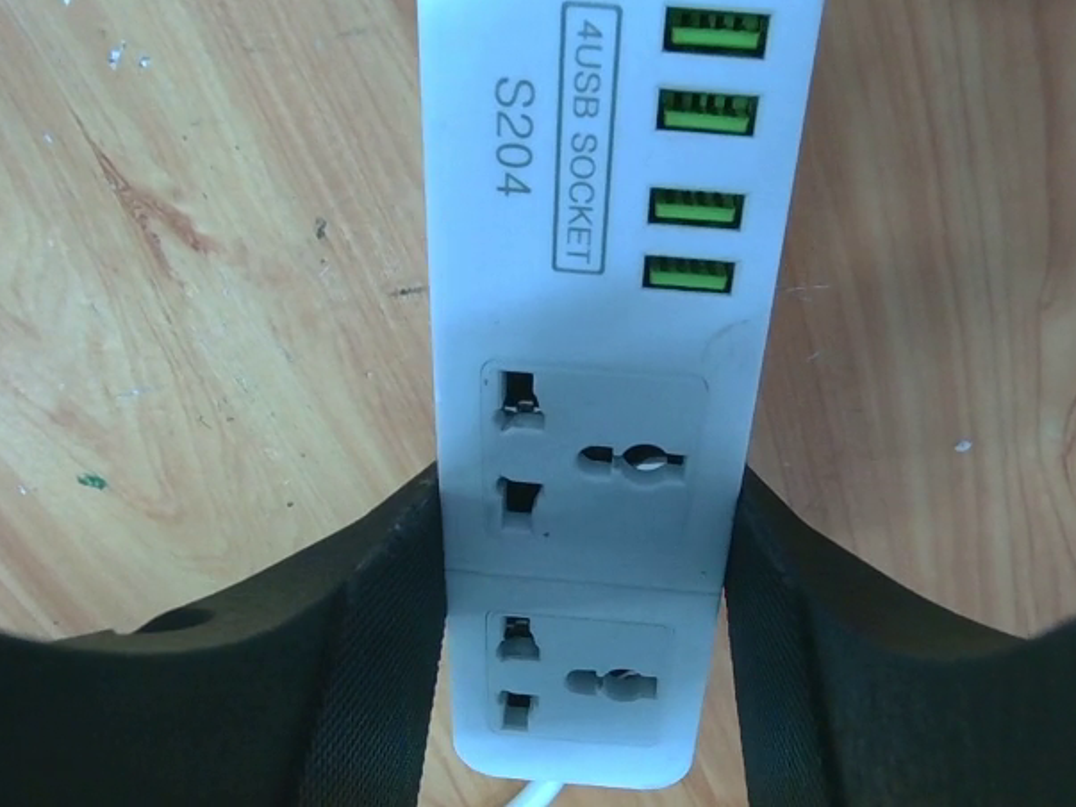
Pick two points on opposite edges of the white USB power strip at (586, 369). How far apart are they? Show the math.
Actual size: about 4.5 cm
Endpoints: (436, 369), (759, 369)
Apparent size = 759 - 436 = 323 px
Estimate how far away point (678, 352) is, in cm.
10.5
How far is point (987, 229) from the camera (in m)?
0.13
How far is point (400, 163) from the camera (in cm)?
13.1
